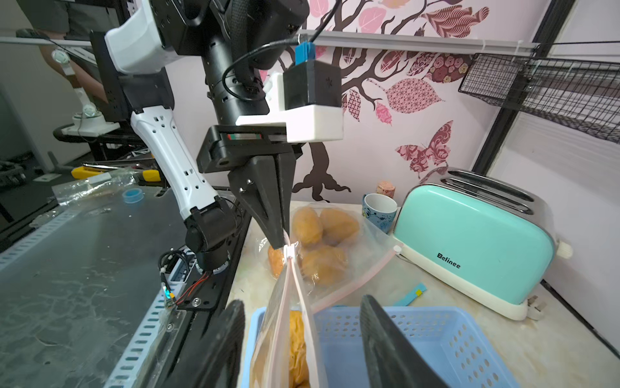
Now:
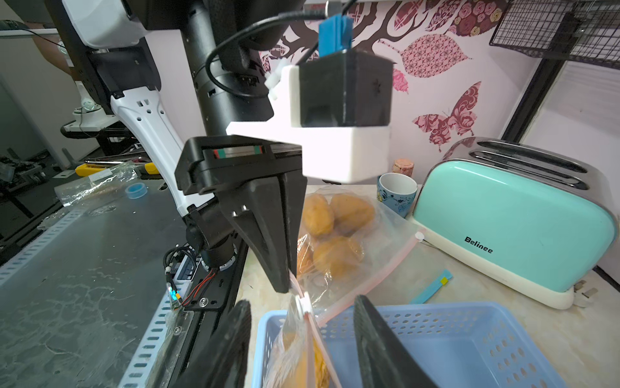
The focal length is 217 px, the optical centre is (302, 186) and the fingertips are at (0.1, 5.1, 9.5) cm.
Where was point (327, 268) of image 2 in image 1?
[315, 271]
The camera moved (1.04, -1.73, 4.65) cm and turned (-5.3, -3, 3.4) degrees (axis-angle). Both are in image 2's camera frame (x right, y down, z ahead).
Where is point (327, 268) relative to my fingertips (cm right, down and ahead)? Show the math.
Match in image 1: (315, 271)
Lens distortion: small, but non-square pixels can throw off triangulation
Depth ≈ 34.0 cm
Right of the camera ≈ 3.9 cm
Down from the camera ≈ 12.0 cm
Offset = (right, down, depth) − fingertips = (3.9, 12.0, 34.0) − (0.1, 5.1, 9.5) = (3.8, 6.9, 24.5) cm
Between the fingers? no
